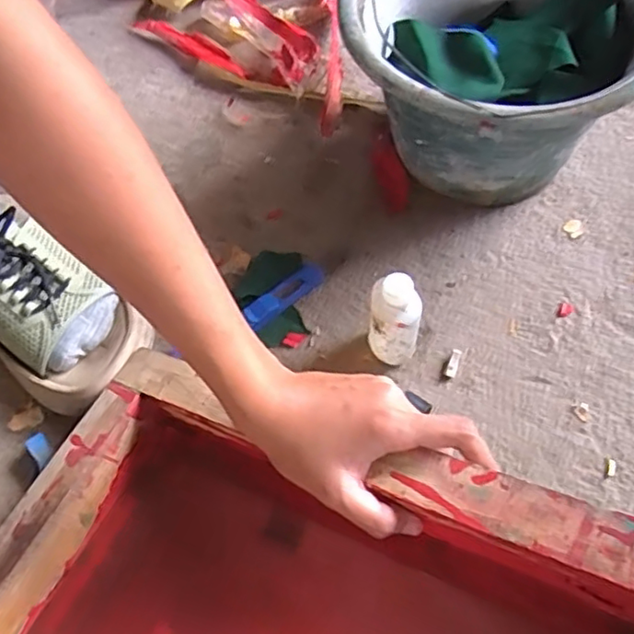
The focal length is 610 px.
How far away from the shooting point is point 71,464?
1.357ft

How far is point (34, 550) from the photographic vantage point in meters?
0.390

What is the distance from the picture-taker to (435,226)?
529 millimetres

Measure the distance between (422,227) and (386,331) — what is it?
0.151m

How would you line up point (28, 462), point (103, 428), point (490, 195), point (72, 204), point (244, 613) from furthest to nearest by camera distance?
point (490, 195)
point (28, 462)
point (103, 428)
point (244, 613)
point (72, 204)

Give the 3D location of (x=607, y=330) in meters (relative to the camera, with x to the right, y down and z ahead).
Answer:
(0.229, 0.010, 0.466)

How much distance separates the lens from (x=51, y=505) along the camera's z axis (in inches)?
15.72

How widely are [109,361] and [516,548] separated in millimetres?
309

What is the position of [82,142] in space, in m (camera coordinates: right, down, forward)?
(-0.091, -0.069, 0.240)

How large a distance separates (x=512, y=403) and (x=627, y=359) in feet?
0.319

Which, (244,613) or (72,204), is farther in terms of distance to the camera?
(244,613)

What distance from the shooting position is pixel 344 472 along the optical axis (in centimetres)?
31.4

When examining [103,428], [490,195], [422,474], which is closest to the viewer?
[422,474]

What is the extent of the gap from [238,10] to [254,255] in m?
0.319

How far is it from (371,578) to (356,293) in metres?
0.230

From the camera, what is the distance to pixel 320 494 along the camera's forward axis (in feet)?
1.041

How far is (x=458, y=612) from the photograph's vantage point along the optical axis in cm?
30.9

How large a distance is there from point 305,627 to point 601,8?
0.482 metres

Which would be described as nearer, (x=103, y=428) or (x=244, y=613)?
(x=244, y=613)

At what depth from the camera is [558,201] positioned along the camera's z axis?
0.530 metres

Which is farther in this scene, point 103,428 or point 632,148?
point 632,148

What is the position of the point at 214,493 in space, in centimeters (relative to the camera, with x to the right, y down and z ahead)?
(-6.5, 11.3, 40.3)

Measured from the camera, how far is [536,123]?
1.243 ft
